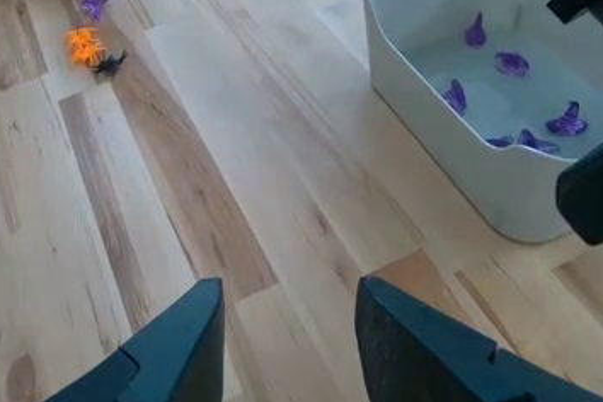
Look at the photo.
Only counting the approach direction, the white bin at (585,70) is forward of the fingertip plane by 11.1 in.
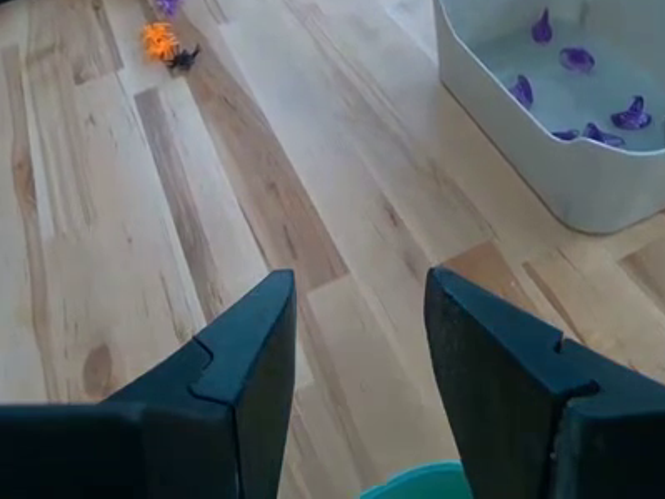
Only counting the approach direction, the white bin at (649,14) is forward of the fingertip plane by 11.0 in.
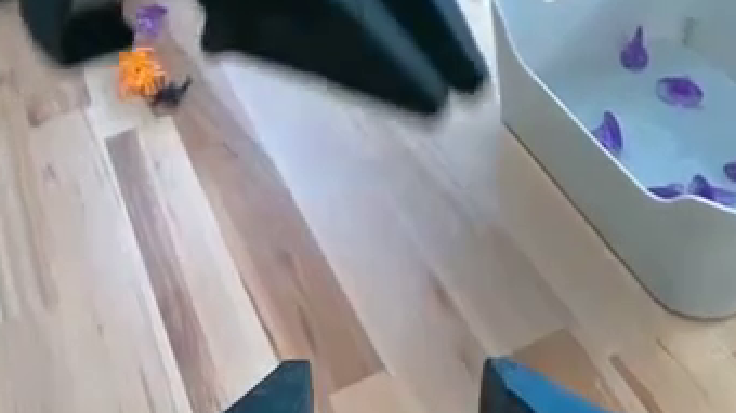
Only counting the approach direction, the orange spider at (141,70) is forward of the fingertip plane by 15.6 in.
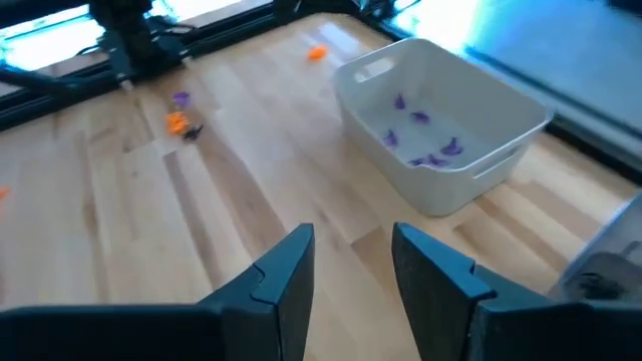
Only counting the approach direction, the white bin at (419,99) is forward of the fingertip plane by 13.9 in.
